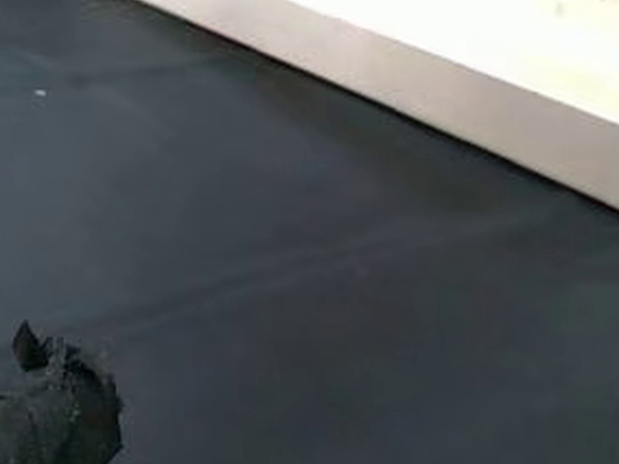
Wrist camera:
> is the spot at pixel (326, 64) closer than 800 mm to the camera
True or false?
True
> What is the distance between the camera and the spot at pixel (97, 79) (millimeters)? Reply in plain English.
Around 405 mm.
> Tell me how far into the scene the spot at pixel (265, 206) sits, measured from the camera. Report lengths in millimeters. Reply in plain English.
Looks like 313 mm.
